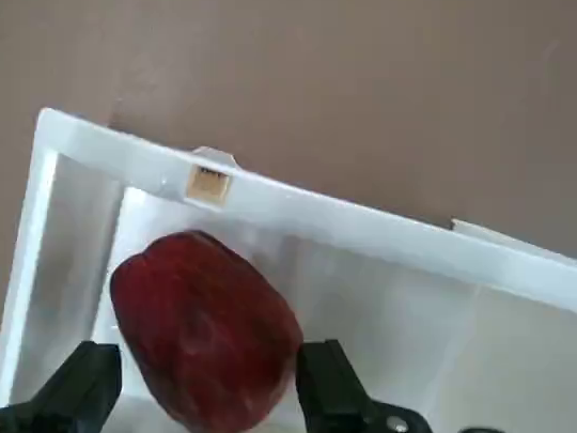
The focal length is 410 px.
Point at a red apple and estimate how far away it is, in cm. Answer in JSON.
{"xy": [205, 327], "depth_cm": 14.2}
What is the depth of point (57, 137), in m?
0.13
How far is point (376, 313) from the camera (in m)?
0.22
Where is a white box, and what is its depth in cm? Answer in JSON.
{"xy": [321, 214], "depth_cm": 9.9}
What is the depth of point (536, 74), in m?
0.20
